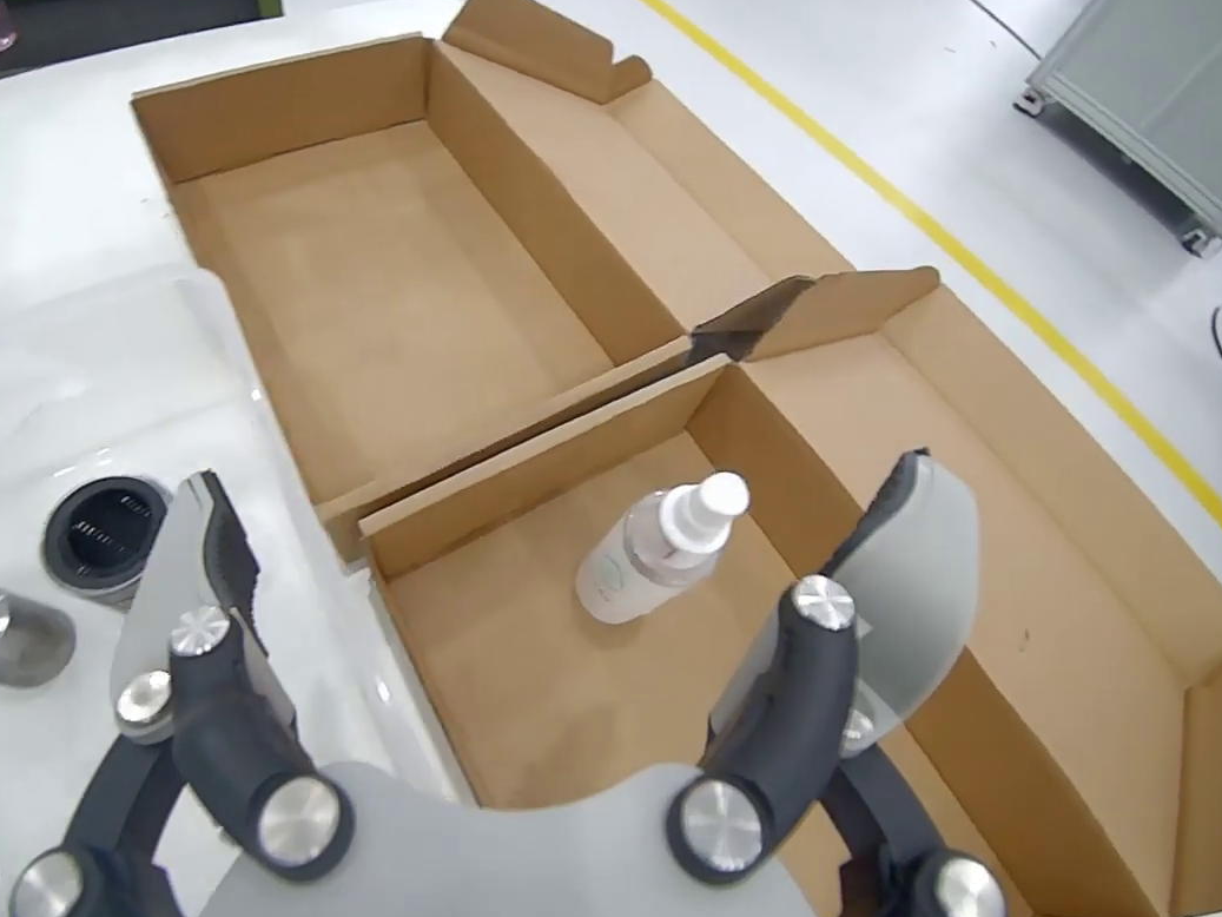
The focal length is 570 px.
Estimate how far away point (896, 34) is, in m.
2.26
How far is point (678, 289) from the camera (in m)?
0.32
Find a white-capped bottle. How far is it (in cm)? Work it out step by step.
Location: (667, 542)
Edges: (638, 502), (690, 586)
Apparent size = sqrt((690 - 638)**2 + (586 - 502)**2) = 99 px
Real size ~ 3.7 cm
Distance from the camera = focal length * real size / apparent size = 570 * 3.7 / 99 = 21.3 cm
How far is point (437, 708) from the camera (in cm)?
24.8
